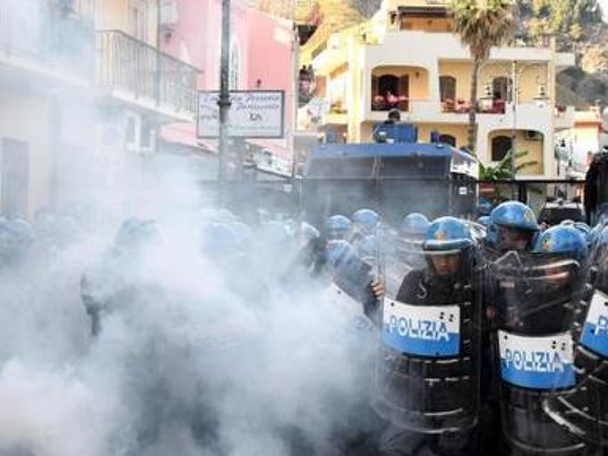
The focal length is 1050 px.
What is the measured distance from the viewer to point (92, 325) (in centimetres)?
600

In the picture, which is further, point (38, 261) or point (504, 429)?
point (38, 261)

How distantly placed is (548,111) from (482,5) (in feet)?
24.7

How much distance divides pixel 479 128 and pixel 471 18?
6901 millimetres

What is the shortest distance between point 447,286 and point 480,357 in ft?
1.14

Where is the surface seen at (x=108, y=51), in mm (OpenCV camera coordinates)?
(-3358, -3034, 17882)

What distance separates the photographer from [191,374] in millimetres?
5382

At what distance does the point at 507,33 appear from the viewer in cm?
3906

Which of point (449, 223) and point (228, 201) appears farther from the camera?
point (228, 201)

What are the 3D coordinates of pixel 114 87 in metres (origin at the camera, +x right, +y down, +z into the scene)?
(-3.16, -2.34, 17.39)

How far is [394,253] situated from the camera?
5410 millimetres

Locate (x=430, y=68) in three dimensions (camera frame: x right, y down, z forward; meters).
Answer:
(5.17, -6.57, 43.85)

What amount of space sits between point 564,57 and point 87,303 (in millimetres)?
44976

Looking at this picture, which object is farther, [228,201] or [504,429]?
[228,201]

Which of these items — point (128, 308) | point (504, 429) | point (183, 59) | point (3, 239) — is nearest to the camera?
point (504, 429)

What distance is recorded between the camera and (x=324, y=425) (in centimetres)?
547

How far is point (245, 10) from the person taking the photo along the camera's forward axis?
2921 cm

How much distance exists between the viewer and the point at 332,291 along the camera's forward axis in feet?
19.3

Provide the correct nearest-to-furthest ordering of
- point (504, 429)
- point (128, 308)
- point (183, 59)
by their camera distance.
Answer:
point (504, 429) → point (128, 308) → point (183, 59)

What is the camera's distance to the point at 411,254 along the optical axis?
16.6 feet

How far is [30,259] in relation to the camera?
8.15 m

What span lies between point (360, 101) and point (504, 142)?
6278mm

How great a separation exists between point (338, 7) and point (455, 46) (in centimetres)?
3307
